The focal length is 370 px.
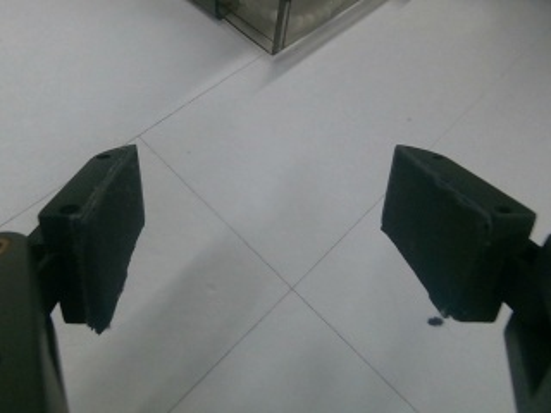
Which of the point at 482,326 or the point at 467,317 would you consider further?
the point at 482,326

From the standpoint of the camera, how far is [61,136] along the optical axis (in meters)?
0.153

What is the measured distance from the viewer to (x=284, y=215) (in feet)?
0.491

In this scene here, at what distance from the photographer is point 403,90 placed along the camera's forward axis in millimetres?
190

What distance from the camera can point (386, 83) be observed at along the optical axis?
0.191m

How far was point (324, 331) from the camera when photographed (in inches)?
5.15

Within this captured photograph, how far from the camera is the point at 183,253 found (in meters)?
0.137

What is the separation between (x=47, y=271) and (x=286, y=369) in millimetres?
83

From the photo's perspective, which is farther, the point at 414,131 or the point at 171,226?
the point at 414,131

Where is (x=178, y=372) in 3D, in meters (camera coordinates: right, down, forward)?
(-0.031, 0.054, 0.118)

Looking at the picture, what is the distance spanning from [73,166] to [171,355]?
0.286ft

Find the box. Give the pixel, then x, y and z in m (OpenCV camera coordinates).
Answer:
(281, 18), at (0.003, -0.095, 0.188)

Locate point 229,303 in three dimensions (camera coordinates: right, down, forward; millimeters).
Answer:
(-16, 34, 130)

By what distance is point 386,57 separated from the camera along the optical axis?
0.656ft

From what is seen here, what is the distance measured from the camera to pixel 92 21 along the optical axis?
18.9 cm

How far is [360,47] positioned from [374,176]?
81 mm

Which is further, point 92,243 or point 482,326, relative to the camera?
point 482,326

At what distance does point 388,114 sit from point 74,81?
0.491 ft
